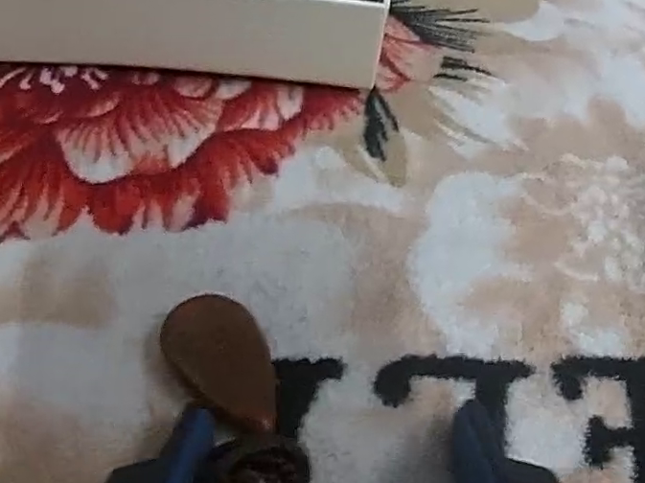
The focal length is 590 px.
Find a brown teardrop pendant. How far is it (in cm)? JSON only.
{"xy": [222, 358], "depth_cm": 13.1}
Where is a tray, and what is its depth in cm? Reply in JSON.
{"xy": [58, 33], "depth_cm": 18.6}
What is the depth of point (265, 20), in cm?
18.2
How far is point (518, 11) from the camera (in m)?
0.258
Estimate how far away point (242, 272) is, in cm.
15.3
